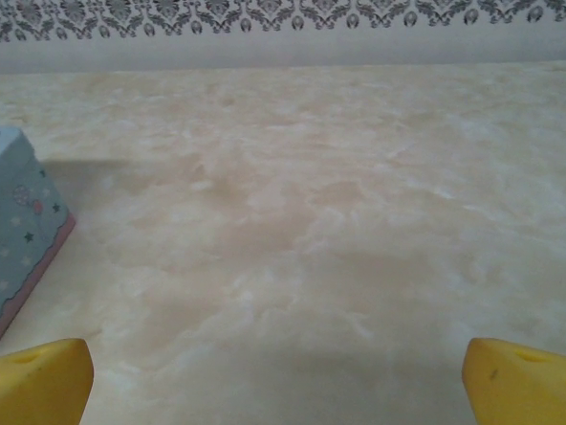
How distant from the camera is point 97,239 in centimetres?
25.5

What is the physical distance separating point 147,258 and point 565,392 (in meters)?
0.221

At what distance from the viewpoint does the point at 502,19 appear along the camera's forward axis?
386 millimetres

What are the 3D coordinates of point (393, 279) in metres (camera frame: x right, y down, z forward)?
(0.063, 0.038, 0.214)

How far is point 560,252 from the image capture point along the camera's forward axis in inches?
8.63

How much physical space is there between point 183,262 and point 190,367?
69 millimetres

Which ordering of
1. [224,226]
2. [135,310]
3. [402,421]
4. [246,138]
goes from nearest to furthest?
[402,421] → [135,310] → [224,226] → [246,138]

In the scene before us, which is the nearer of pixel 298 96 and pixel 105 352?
pixel 105 352

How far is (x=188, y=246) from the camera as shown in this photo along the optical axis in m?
0.245

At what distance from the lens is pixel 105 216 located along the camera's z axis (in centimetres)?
27.2

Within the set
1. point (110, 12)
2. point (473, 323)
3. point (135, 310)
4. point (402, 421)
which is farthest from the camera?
point (110, 12)

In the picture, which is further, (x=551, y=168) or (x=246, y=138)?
(x=246, y=138)

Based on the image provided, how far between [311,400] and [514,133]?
26.8 centimetres

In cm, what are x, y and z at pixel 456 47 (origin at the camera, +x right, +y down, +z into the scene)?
(18.8, -17.9, 40.9)

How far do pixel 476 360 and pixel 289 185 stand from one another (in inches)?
8.04

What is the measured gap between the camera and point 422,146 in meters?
0.304

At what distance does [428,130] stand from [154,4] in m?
0.336

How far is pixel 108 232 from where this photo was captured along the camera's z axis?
0.260m

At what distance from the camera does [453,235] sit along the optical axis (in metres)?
0.234

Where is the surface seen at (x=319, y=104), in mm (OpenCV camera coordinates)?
(35, -104, 366)

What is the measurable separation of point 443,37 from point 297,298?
0.346 meters

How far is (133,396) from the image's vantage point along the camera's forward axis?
0.177 m
